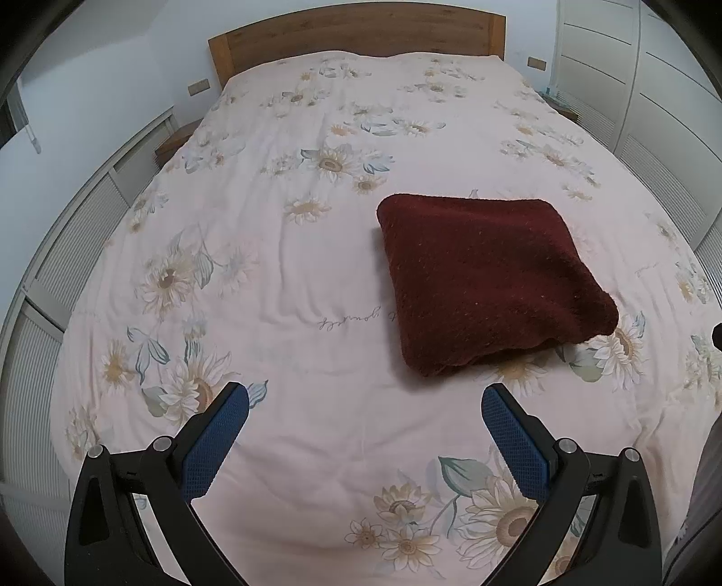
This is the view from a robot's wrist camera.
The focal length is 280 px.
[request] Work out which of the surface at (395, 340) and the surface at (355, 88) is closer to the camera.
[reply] surface at (395, 340)
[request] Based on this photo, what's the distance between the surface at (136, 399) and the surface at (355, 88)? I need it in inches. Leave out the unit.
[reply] 45.4
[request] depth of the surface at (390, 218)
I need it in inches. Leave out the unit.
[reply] 12.9
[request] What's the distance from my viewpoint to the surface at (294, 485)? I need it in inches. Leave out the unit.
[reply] 8.9
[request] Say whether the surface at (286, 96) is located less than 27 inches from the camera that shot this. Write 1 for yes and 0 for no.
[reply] 0
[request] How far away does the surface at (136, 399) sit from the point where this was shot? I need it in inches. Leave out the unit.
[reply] 10.8
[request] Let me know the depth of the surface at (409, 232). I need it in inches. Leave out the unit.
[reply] 11.7
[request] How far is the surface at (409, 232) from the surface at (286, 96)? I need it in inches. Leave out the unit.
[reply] 40.1
